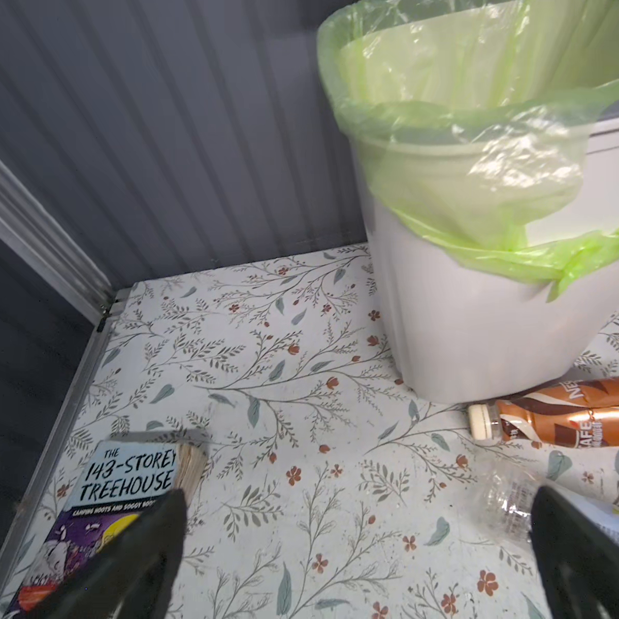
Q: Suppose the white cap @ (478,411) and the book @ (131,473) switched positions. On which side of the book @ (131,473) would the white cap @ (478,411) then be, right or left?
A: Left
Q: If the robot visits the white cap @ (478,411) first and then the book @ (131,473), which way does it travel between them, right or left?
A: Left
